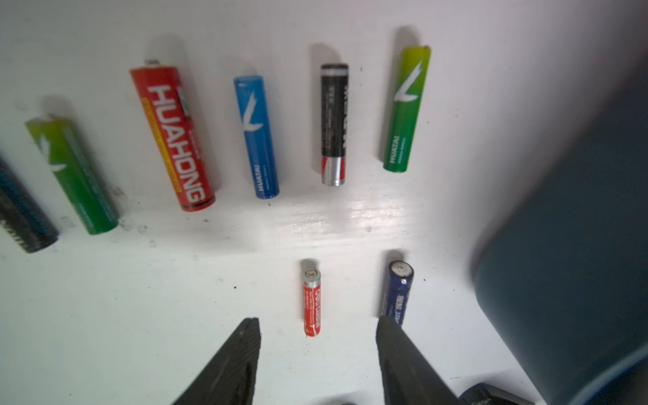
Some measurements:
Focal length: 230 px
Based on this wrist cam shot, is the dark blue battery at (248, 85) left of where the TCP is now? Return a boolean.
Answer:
True
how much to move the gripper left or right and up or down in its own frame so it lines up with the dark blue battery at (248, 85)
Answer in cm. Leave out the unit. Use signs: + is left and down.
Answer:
(2.5, -8.6)
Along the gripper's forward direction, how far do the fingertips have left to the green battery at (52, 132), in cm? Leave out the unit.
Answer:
1.5
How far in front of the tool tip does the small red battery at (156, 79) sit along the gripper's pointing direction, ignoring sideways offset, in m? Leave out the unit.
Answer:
0.016
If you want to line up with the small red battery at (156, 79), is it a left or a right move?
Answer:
left
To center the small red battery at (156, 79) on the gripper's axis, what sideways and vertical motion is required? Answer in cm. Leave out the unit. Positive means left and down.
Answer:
(5.1, -8.8)
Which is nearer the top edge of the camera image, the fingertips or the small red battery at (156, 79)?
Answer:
The small red battery at (156, 79)
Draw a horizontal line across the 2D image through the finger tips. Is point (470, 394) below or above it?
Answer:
Below
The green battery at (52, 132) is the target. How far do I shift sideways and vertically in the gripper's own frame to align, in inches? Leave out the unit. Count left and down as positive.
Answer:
(3.6, -2.9)
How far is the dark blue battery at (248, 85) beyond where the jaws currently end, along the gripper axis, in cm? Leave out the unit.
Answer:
2.2
